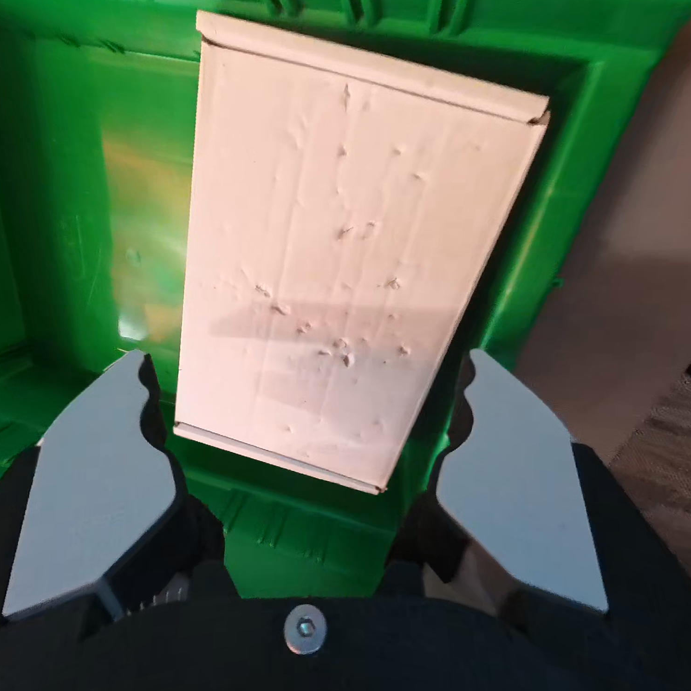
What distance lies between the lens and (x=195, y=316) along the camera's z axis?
0.151m

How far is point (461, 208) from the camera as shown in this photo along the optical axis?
12.9cm

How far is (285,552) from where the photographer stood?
0.550 feet

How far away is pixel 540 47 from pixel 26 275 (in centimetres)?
27.1

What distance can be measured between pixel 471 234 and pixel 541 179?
2.6cm

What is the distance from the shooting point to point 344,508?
195mm

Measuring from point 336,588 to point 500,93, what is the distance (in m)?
0.191

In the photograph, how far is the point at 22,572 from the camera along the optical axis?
0.170 ft

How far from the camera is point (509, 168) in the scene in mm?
123

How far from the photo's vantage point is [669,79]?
0.156 m

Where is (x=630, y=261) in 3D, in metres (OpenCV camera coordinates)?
(0.120, -0.034, 0.178)

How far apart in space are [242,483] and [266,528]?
2.9 cm

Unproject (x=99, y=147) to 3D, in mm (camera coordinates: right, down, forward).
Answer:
(-124, -97, 181)

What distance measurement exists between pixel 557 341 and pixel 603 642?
161 mm

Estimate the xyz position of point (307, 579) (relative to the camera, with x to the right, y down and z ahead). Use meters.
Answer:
(-0.018, 0.107, 0.160)

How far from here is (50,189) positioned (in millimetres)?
192

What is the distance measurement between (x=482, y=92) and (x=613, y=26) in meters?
0.029

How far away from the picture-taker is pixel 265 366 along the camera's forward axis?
157 mm
